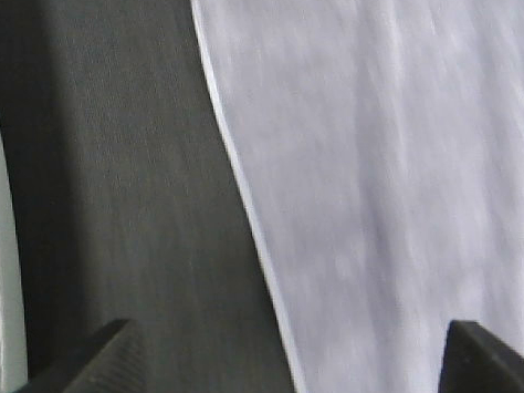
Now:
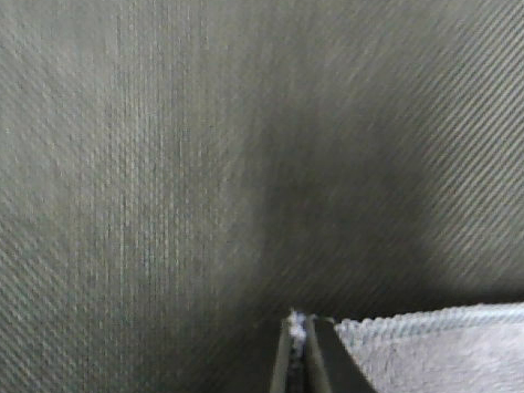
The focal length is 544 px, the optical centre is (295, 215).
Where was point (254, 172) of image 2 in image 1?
out of view
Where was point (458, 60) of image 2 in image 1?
out of view
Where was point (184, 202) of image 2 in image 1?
out of view
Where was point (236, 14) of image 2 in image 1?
out of view
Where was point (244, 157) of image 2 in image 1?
out of view
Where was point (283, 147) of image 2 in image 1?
out of view
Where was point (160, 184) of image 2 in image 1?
out of view
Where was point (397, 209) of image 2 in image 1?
out of view
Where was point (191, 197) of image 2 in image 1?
out of view
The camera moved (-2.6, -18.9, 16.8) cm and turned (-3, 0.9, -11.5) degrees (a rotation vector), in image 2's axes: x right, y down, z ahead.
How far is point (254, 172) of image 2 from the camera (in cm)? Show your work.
In image 1: out of view, so can't triangulate
Depth by eye ≈ 13.9 cm
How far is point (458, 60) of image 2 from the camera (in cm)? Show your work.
In image 1: out of view, so can't triangulate
Depth by eye ≈ 14.7 cm
